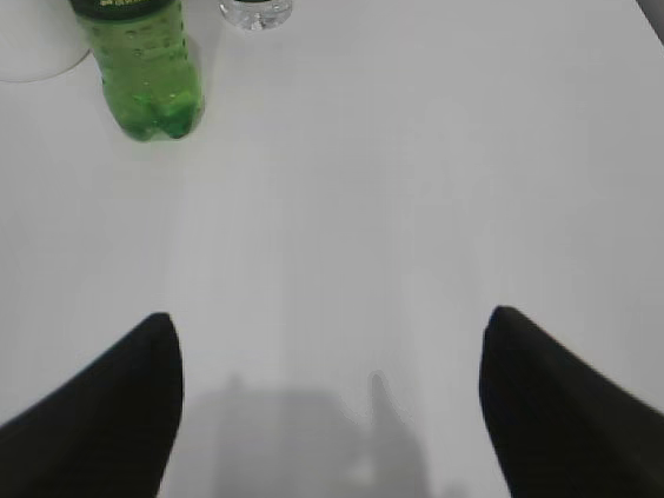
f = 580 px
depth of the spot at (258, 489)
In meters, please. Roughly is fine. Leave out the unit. 0.22
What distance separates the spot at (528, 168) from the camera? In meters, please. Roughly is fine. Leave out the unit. 0.31
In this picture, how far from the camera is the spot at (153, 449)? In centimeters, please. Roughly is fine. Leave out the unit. 11
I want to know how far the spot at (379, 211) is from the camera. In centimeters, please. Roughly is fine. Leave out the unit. 29
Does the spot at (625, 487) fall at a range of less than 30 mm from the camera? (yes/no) no
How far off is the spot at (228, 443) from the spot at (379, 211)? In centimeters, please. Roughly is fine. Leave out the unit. 13
